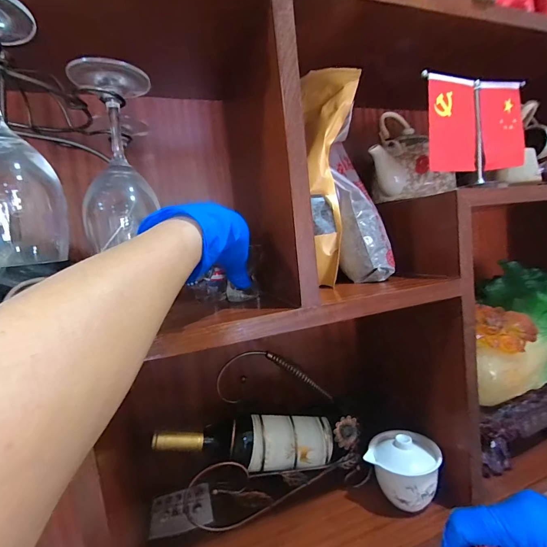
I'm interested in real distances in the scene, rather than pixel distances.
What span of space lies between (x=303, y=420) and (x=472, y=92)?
0.49 metres

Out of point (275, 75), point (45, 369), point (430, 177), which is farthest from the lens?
point (430, 177)

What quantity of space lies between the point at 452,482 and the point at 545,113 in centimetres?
73.0

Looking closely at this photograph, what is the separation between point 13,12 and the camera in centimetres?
22.5

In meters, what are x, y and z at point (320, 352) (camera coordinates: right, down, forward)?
(0.085, 0.143, 0.584)

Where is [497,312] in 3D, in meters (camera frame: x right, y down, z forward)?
(0.335, 0.058, 0.476)

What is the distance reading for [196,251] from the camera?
0.22 metres

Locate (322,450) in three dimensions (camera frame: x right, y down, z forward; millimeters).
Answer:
(69, 249, 455)

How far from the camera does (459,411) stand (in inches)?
15.86

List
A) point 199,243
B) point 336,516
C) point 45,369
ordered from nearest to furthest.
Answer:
point 45,369 → point 199,243 → point 336,516

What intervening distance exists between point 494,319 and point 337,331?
0.801ft

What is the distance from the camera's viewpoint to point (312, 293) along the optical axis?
307 millimetres

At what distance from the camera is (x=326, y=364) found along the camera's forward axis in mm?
583

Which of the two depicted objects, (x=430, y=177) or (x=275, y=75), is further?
(x=430, y=177)

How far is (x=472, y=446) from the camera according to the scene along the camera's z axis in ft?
1.31

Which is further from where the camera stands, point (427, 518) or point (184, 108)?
point (184, 108)

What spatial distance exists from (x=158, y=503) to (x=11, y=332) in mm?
478

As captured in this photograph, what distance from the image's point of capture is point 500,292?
0.57 metres

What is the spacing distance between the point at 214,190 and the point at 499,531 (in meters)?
0.48

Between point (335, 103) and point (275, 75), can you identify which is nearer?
point (275, 75)

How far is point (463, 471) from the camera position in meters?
0.41

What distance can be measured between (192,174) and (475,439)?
0.52m

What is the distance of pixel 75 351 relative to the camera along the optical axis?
12.6 centimetres
